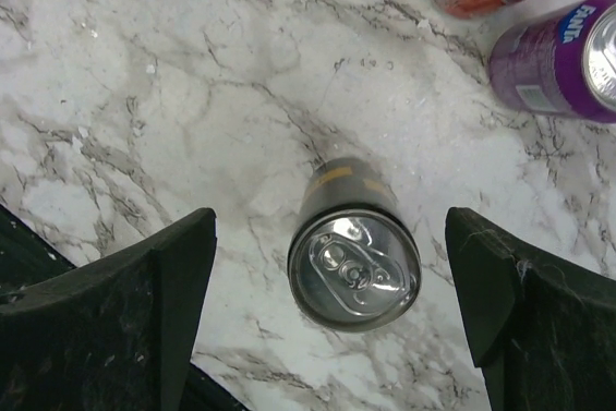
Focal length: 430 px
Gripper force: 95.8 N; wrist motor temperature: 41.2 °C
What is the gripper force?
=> The gripper force is 95.8 N.
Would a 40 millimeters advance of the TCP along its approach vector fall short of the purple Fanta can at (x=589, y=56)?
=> yes
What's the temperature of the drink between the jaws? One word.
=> Unknown
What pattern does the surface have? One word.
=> Marble
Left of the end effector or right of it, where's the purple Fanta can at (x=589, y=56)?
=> Looks like right.
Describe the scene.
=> A camera looks down at a pale surface with grey veins, where a dark grey or silver can stands between two black gripper jaws. A purple Fanta can is at the upper right, and part of a reddish object shows at the top edge.
